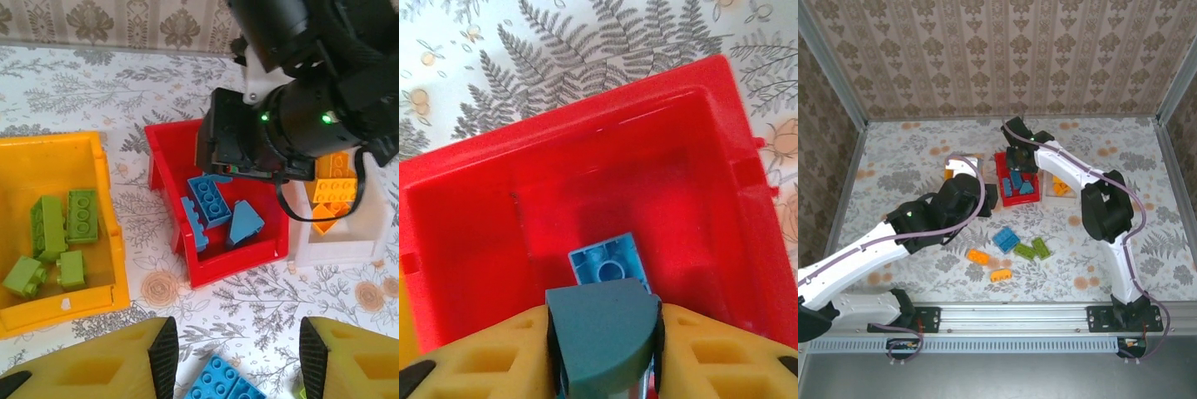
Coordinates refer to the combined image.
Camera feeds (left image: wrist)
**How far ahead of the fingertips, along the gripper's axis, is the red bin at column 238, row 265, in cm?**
23.4

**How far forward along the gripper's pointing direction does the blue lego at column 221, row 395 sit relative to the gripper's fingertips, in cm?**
13.7

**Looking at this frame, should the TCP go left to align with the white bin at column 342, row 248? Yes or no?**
no

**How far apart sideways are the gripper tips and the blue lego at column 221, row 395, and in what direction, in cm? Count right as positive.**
-1.3

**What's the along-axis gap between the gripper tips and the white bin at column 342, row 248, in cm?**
27.4

